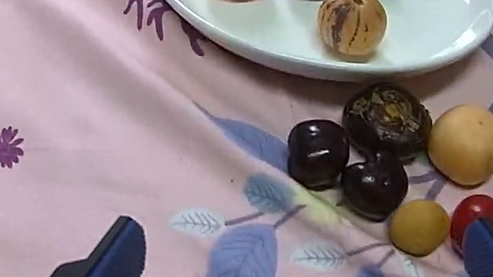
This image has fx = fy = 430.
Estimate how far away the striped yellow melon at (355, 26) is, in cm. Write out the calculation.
Real span ~ 4.1 cm
Opposite edges: (316, 26), (386, 26)
Apparent span = 386 - 316 = 70 px
Depth = focal length * real span / apparent span = 430 * 4.1 / 70 = 25.2 cm
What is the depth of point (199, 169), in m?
0.204
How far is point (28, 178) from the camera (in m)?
0.183
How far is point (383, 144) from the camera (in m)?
0.209
